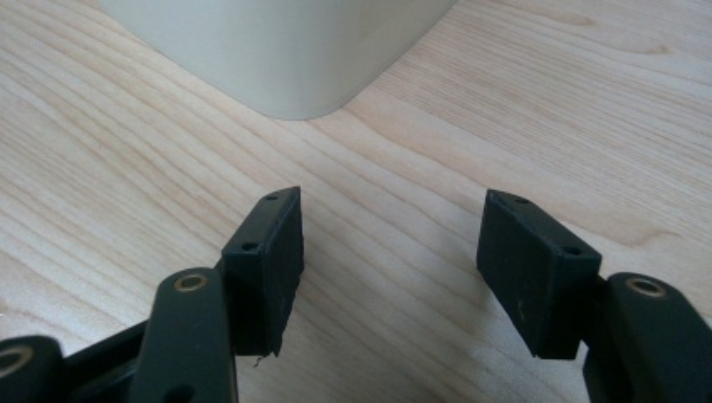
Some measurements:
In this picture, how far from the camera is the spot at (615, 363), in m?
It's about 0.061 metres away.

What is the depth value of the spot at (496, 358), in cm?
That's 9.7 centimetres.

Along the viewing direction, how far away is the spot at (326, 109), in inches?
Maybe 5.3 inches.

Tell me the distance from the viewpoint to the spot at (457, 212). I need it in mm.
Its depth is about 118 millimetres.

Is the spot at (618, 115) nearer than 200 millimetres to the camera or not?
yep

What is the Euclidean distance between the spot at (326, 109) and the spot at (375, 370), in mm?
My estimate is 88 millimetres.

